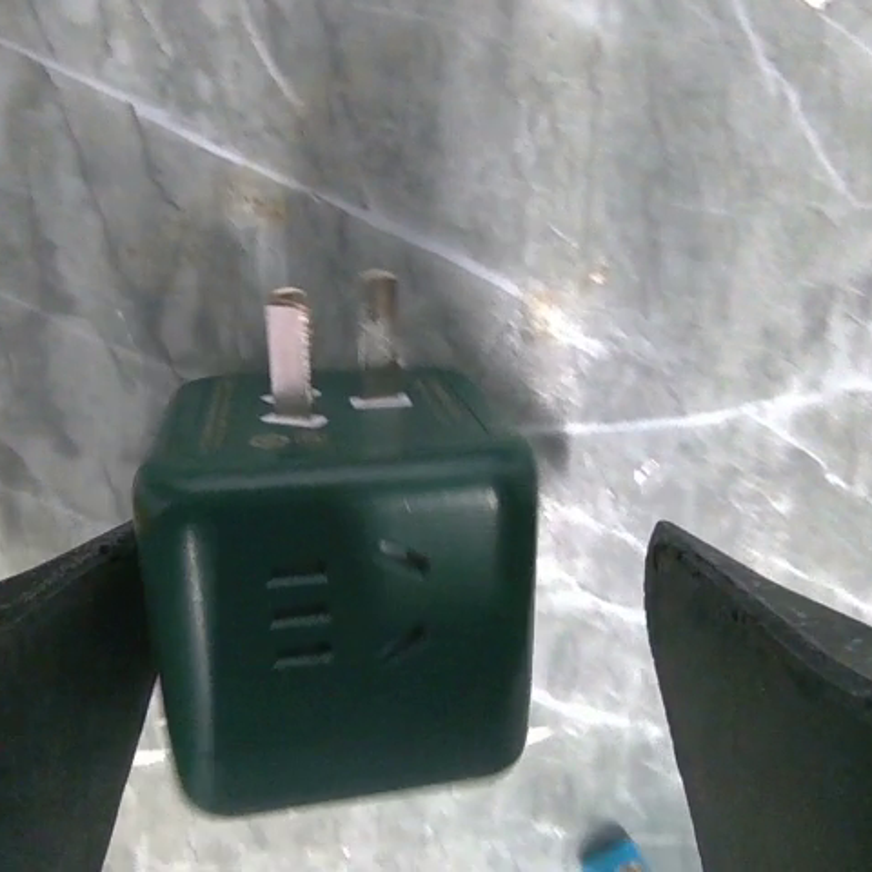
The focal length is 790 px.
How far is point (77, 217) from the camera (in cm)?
13.8
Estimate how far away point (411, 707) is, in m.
0.116
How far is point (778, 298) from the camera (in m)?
0.170
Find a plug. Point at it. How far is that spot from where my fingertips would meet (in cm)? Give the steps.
Where the fingertips would meet: pixel (410, 533), depth: about 14.9 cm
Plug: pixel (333, 582), depth: about 10.7 cm
Forward = object depth - fingertip depth = 10.7 - 14.9 = -4.2 cm
Right of the fingertips: about -0.9 cm
Down from the fingertips: about 0.2 cm
Distance = sqrt(forward^2 + right^2 + down^2) = sqrt((-4.2)^2 + (-0.9)^2 + 0.2^2) = 4.3 cm
